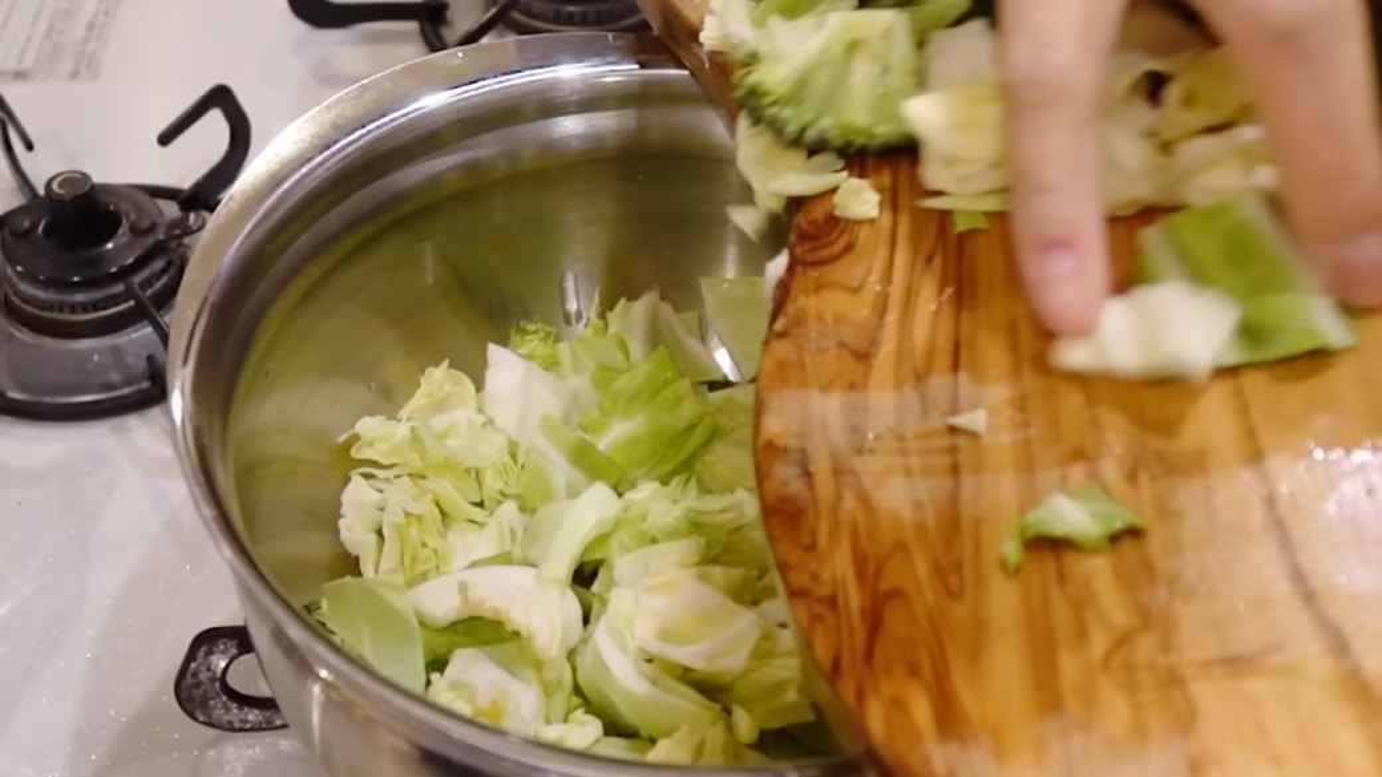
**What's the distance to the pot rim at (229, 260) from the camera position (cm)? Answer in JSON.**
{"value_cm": 68.6}

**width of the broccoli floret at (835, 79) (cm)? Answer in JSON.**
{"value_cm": 4.3}

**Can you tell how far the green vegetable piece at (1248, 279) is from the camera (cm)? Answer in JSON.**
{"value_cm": 58.9}

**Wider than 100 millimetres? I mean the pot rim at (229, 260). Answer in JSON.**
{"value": true}

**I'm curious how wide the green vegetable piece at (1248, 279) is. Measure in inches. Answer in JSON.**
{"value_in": 1.7}

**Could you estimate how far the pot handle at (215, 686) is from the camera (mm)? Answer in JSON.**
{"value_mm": 714}

